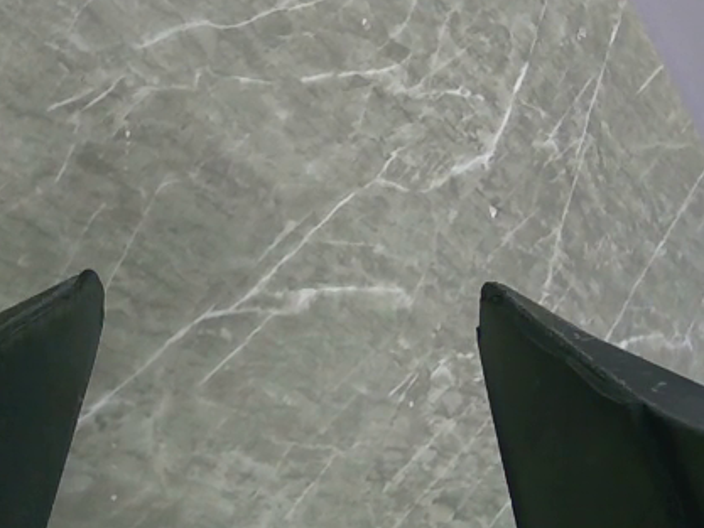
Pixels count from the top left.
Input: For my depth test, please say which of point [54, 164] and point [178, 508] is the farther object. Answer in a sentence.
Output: Point [178, 508] is deeper.
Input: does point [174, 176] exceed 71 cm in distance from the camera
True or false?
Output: False.
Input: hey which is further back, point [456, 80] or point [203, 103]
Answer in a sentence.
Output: I think point [456, 80].
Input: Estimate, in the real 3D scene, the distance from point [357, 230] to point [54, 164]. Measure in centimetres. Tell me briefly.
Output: roughly 19.0 cm
